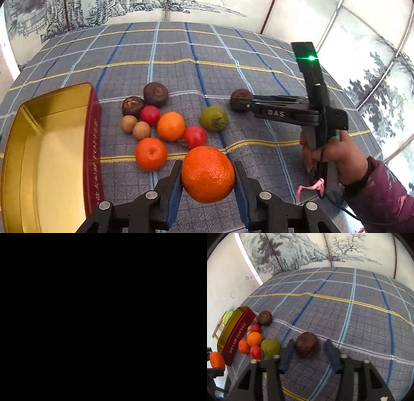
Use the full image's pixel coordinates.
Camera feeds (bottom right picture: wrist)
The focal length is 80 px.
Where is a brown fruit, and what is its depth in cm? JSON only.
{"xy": [306, 344], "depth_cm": 9.8}
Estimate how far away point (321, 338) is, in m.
0.134
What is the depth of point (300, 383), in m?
0.092
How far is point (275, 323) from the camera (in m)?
0.187
